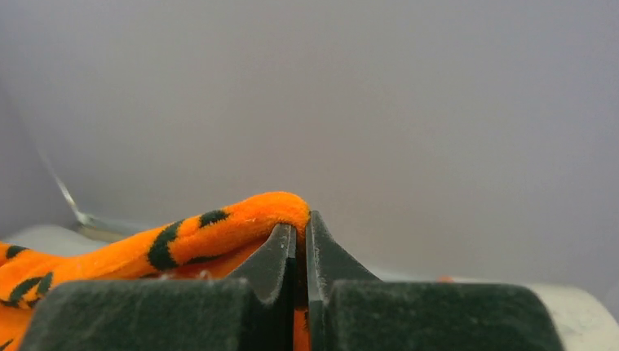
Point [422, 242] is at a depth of 67.4 cm.
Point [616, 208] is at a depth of 53.2 cm.
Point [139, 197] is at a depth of 82.2 cm.
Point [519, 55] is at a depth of 44.3 cm.
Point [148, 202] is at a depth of 82.3 cm.
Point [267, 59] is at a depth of 53.0 cm.
